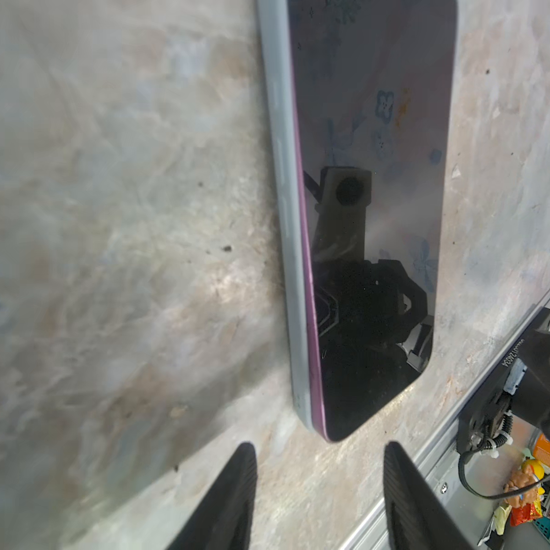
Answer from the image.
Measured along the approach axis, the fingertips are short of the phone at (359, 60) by 4.0 cm.
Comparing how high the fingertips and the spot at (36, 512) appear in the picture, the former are higher.
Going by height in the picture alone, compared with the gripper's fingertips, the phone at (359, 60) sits higher.
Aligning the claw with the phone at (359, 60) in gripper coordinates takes 1.3 cm to the right and 10.1 cm up.
